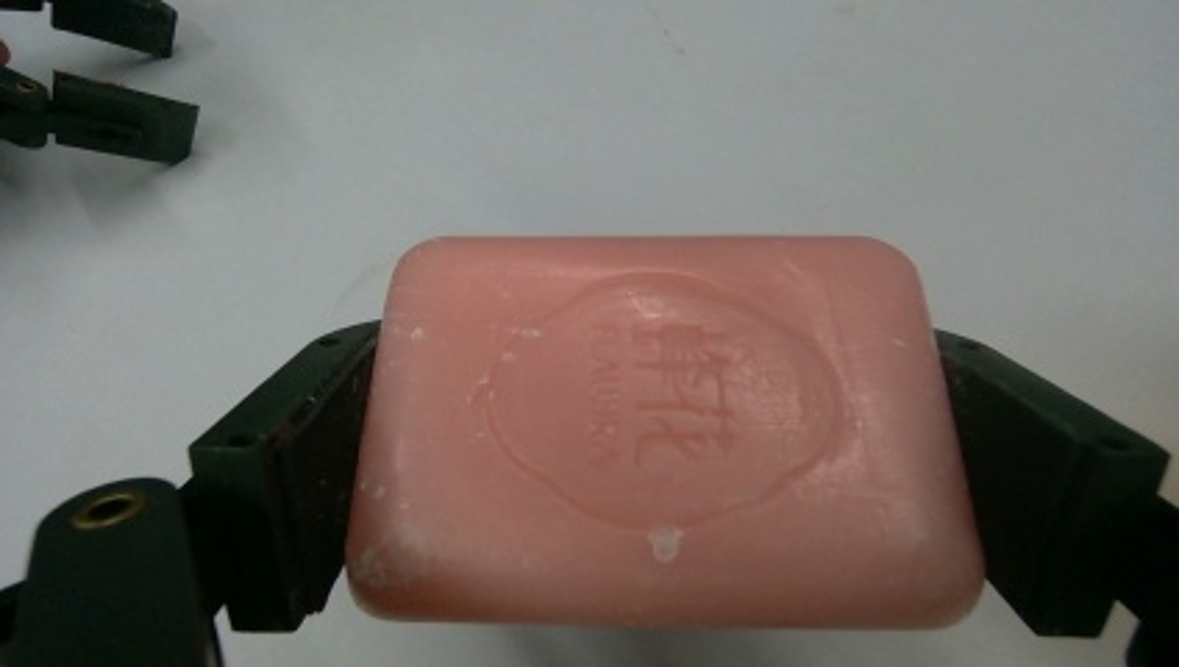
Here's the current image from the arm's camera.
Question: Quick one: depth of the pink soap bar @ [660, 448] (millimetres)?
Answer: Its depth is about 72 mm.

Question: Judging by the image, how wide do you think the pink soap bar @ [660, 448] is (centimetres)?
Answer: It measures about 4.8 cm.

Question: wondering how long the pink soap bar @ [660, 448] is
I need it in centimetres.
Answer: It comes to about 7.3 cm.

